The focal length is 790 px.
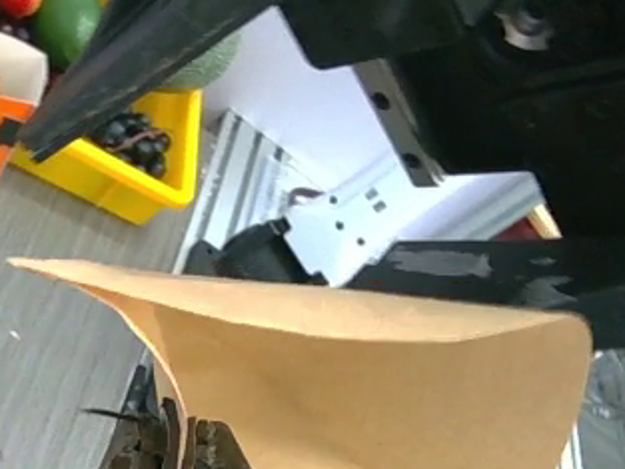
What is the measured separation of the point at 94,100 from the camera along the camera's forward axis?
0.153 m

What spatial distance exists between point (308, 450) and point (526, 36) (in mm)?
102

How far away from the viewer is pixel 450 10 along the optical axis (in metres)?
0.177

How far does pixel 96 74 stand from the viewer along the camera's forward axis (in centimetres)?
15.3

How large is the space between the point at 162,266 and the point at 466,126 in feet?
1.628

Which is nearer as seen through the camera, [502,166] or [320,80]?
[502,166]

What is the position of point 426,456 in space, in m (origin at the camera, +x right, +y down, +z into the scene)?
(0.023, 0.044, 0.158)

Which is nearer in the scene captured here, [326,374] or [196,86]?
[326,374]

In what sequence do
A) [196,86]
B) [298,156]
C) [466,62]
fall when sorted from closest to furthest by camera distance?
[466,62], [196,86], [298,156]

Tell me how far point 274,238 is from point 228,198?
25.2cm

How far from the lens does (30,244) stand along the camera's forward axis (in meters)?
0.593

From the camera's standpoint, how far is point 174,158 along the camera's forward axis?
691 mm

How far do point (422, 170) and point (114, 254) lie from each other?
0.463 meters

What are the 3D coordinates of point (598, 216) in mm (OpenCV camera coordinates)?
(65, -3, 194)

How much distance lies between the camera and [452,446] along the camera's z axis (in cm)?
15.8

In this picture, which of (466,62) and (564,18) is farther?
(466,62)

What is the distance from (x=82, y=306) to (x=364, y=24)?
0.457 metres

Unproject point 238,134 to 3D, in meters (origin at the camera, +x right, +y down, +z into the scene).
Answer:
(-0.082, -0.107, 0.872)

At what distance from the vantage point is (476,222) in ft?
3.034

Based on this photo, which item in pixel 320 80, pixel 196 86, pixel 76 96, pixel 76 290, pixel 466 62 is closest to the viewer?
pixel 76 96

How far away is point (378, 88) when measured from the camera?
219mm

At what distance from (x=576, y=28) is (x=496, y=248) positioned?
0.057 meters

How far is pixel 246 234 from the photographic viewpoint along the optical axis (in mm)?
565
